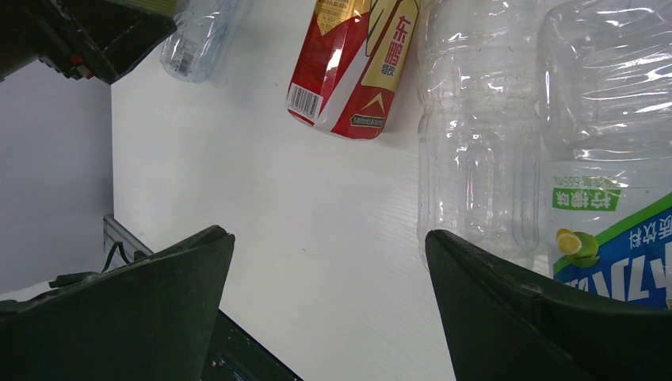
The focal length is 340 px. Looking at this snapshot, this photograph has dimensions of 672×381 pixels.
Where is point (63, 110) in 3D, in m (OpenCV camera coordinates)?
(-0.528, -0.153, 0.661)

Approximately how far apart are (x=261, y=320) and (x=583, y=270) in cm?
34.9

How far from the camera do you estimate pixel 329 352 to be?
0.335m

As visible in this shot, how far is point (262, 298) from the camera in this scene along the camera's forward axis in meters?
0.399

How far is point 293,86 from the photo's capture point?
0.237 meters

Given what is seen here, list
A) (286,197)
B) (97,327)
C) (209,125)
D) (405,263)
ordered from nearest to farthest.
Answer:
1. (97,327)
2. (405,263)
3. (286,197)
4. (209,125)

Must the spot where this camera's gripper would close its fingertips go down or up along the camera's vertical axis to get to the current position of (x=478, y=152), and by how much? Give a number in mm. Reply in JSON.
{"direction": "up", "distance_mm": 37}

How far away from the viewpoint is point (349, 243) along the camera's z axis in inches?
12.03

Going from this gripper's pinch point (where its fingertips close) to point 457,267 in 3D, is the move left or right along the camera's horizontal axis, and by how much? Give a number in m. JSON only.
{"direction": "right", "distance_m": 0.044}

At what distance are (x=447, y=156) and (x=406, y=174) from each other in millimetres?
80

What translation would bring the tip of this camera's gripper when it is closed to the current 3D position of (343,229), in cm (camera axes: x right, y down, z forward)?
(1.2, 1.8, 15.8)

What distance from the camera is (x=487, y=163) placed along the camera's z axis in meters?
0.177

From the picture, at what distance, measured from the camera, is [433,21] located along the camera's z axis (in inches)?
7.19

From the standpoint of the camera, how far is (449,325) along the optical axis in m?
0.121

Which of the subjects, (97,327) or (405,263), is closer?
(97,327)

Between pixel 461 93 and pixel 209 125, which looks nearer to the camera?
pixel 461 93

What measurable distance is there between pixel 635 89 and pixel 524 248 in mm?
83

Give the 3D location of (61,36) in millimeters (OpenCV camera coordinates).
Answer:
(-208, -117, 258)

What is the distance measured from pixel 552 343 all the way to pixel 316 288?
0.940 feet

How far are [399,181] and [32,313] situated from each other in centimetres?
23.7

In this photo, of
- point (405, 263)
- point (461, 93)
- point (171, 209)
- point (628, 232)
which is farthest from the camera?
point (171, 209)

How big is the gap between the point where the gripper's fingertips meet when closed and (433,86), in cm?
9.6

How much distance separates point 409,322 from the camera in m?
0.272

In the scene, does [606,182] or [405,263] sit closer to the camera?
[606,182]

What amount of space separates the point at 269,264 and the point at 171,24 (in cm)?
25.8

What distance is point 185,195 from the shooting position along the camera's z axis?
1.650ft

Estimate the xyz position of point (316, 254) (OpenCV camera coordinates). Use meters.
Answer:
(-0.016, 0.064, 0.333)
